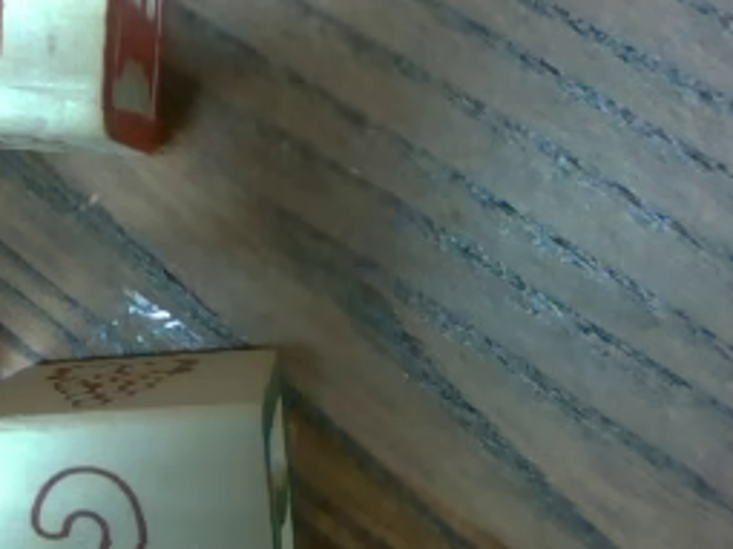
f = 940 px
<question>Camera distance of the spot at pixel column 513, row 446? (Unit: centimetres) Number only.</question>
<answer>11.2</answer>
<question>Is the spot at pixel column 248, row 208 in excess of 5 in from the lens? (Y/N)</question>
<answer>N</answer>
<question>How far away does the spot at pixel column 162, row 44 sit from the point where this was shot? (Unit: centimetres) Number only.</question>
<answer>10.7</answer>
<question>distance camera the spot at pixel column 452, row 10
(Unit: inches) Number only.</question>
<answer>4.3</answer>
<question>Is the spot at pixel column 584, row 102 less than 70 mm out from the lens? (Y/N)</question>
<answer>N</answer>
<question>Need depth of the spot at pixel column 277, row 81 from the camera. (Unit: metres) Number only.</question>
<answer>0.109</answer>
